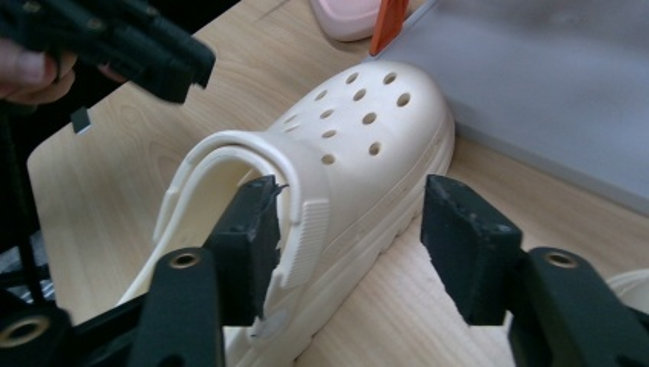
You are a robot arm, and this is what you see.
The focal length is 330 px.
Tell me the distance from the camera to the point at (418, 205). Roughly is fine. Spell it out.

two hundred four millimetres

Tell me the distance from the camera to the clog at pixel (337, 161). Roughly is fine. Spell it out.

one hundred sixty-three millimetres

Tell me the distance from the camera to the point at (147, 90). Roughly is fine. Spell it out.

one hundred seventy-six millimetres

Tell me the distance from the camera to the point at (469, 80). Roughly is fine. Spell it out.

two hundred forty-seven millimetres

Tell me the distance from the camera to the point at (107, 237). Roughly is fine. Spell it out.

two hundred seventy-nine millimetres

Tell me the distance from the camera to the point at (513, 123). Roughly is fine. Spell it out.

two hundred seventeen millimetres

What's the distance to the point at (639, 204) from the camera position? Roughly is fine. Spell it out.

one hundred seventy-three millimetres

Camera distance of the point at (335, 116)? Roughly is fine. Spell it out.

one hundred eighty-five millimetres

